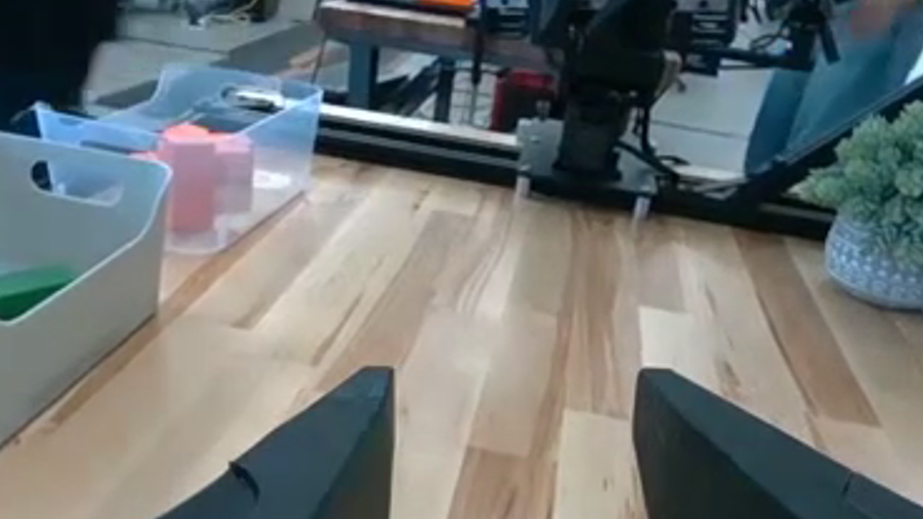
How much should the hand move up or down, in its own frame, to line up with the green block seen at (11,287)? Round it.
down by 0.09 m
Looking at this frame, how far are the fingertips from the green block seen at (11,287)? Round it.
0.38 m
